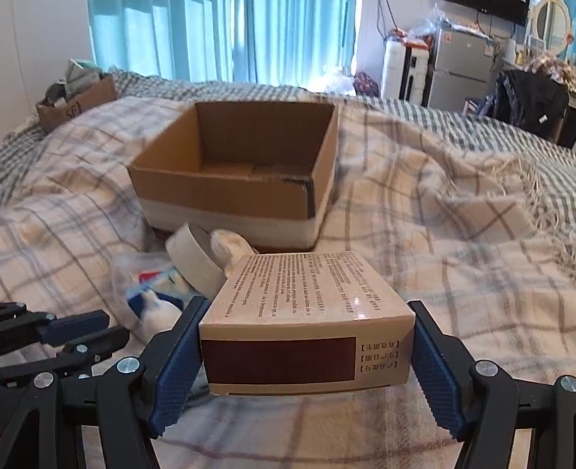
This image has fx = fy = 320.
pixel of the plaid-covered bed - (x=463, y=244)
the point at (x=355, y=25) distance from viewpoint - 199.8 cm.
